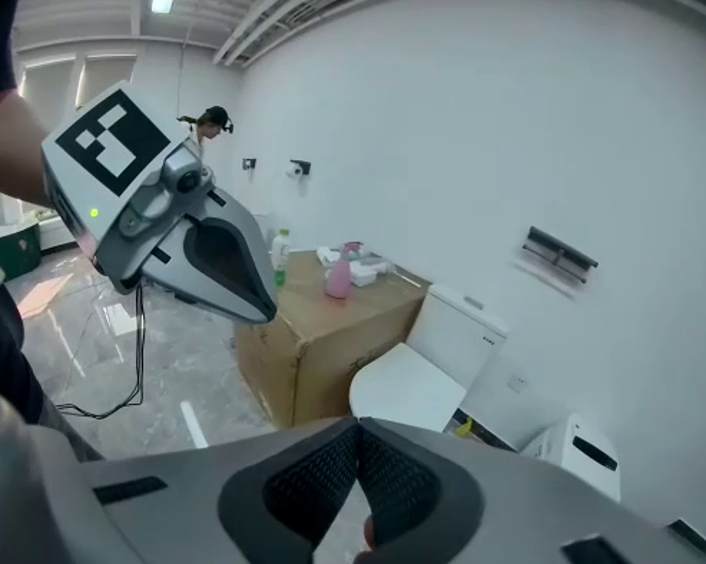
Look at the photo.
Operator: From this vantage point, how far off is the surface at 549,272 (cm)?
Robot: roughly 72.1 centimeters
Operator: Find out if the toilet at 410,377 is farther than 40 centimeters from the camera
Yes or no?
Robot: yes
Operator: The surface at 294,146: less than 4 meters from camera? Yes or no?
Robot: yes
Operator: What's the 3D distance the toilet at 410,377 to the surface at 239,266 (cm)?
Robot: roughly 78.5 centimeters
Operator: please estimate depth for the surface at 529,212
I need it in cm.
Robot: roughly 75.4 centimeters
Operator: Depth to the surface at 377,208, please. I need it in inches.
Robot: roughly 51.1 inches
